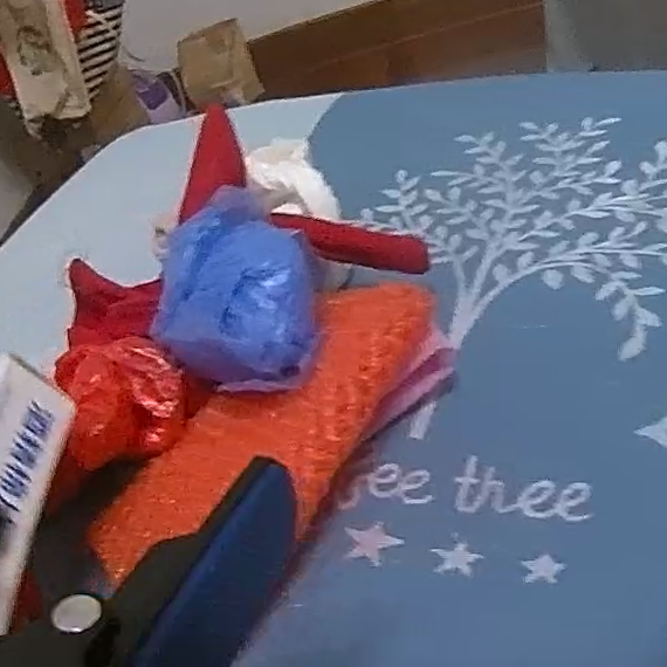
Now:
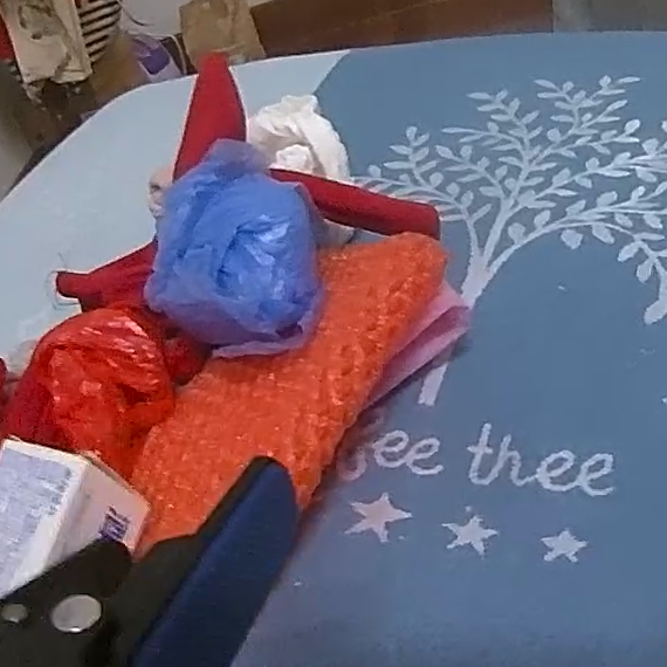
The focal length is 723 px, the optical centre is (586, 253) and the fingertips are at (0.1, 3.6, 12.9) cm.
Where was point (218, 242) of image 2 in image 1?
[222, 286]
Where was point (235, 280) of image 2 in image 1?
[239, 322]
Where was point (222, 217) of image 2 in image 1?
[226, 262]
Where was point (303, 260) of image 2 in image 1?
[303, 305]
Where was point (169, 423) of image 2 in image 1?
[174, 453]
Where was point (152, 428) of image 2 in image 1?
[158, 456]
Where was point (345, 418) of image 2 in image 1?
[341, 452]
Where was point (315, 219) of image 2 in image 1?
[313, 263]
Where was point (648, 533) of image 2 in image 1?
[624, 557]
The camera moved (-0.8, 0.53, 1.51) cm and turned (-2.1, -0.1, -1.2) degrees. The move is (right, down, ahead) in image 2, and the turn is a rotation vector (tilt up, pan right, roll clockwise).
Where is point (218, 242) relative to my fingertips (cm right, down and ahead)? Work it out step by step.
Same point in image 1: (222, 286)
Lens distortion: too large to triangulate
Depth ≈ 21.6 cm
Right of the camera ≈ -12.1 cm
Down from the camera ≈ -0.4 cm
From the fingertips = (right, down, depth) - fingertips = (-12.1, -0.4, 21.6) - (0.1, 3.6, 12.9) = (-12.2, -4.0, 8.7) cm
Between the fingers? no
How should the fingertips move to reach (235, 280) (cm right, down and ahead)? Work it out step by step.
Same point in image 1: (239, 322)
Lens distortion: too large to triangulate
Depth ≈ 20.8 cm
Right of the camera ≈ -11.0 cm
Down from the camera ≈ 0.8 cm
From the fingertips = (right, down, depth) - fingertips = (-11.0, 0.8, 20.8) - (0.1, 3.6, 12.9) = (-11.1, -2.8, 7.9) cm
Between the fingers? no
